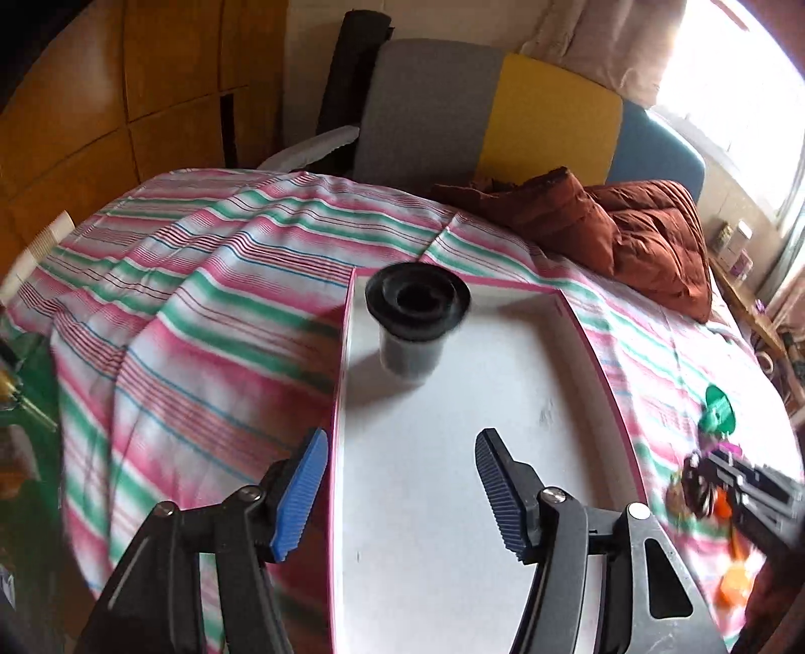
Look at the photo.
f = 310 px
### Would the gripper, opening to 32 millimetres, be too small for the black lid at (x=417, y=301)? Reply YES or NO.
YES.

### Reply with right or left: which side of the white tray at (x=423, y=573) is the striped cloth at (x=191, y=310) on in the image?
Left.

### For the striped cloth at (x=191, y=310) to reach the white tray at (x=423, y=573), which depth direction relative to the camera is needed: farther or closer?
Closer.

### Which horizontal direction in the frame leads the black lid to the striped cloth at (x=191, y=310)?
Left.

